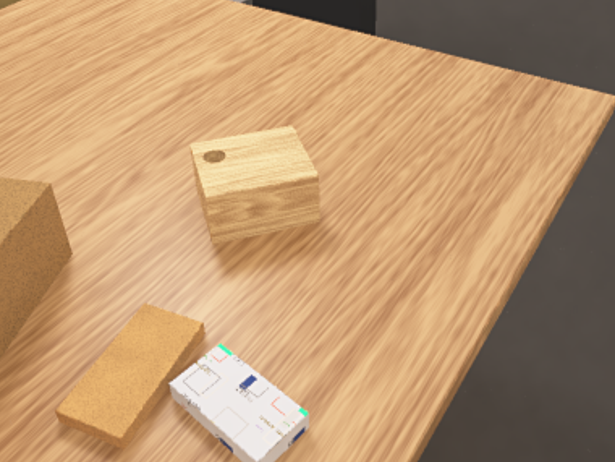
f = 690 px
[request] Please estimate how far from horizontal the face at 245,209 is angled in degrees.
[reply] 90 degrees
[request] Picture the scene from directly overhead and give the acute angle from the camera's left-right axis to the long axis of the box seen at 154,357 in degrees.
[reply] 67 degrees
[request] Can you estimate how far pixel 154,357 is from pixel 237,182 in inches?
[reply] 8.5 inches
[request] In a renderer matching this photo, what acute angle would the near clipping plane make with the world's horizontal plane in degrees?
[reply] 49 degrees
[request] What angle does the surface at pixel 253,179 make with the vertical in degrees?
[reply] 89 degrees
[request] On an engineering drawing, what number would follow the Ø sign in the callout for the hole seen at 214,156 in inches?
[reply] 1.1 inches
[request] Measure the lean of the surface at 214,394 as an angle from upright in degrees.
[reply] 90 degrees
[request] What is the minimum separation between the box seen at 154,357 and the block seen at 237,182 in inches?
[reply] 4.6 inches
